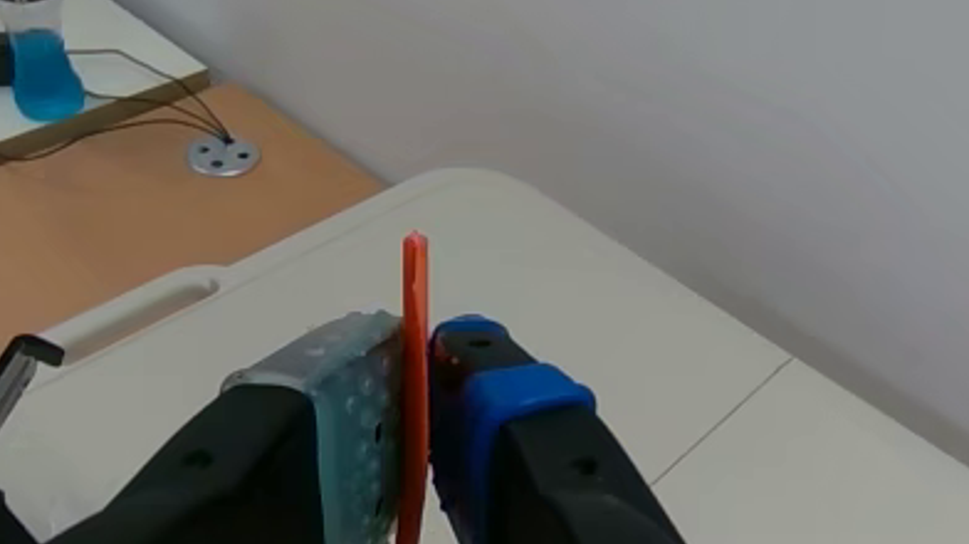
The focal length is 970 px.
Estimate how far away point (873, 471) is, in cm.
52.6
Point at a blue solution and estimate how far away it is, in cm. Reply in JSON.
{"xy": [45, 77], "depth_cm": 98.8}
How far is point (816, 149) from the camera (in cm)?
65.7
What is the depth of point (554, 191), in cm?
84.6
